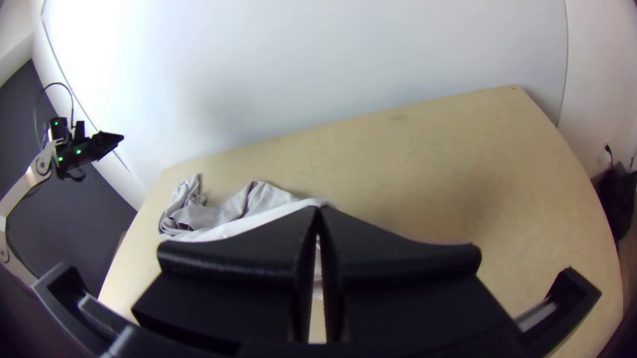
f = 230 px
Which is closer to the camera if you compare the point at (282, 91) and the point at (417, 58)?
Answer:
The point at (417, 58).
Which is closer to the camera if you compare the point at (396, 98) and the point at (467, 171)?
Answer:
The point at (467, 171).
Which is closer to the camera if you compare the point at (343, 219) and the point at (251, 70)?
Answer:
The point at (343, 219).
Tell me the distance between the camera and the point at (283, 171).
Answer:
Roughly 48.4 cm.
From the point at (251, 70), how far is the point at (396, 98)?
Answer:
Roughly 34.6 cm.
